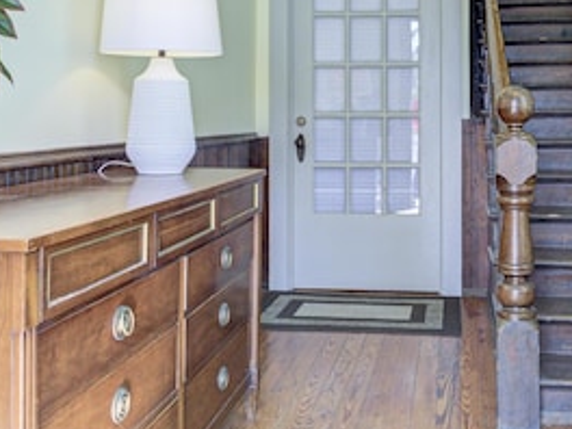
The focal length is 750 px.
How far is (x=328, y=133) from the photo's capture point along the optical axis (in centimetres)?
441

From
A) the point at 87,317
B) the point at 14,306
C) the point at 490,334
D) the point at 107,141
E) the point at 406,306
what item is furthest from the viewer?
the point at 406,306

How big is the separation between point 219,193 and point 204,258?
0.21 metres

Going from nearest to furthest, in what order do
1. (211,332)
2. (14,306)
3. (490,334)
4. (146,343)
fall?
(14,306) → (146,343) → (211,332) → (490,334)

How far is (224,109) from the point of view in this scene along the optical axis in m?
3.83

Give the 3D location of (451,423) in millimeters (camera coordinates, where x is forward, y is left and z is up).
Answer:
(2422, -545, -681)

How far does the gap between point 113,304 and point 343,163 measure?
2933mm

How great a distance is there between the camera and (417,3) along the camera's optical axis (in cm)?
422

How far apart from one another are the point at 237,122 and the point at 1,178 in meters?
2.10

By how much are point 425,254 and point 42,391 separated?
126 inches

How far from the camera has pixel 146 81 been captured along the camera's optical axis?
242 centimetres

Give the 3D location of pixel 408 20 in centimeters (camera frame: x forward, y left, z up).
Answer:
(425, -71, 113)

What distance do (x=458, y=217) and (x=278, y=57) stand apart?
1387 mm

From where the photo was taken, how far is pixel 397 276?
434 cm

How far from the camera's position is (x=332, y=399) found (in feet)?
8.74

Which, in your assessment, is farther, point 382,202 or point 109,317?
point 382,202

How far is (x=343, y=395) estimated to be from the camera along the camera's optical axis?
2.70 m

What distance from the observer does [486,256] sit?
407 cm

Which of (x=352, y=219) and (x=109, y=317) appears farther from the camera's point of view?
(x=352, y=219)

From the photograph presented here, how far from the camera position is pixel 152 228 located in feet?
5.71

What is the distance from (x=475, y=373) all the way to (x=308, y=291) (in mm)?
1625

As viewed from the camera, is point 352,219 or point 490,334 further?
point 352,219

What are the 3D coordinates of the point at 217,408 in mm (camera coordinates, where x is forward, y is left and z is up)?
(2328, 192, -577)
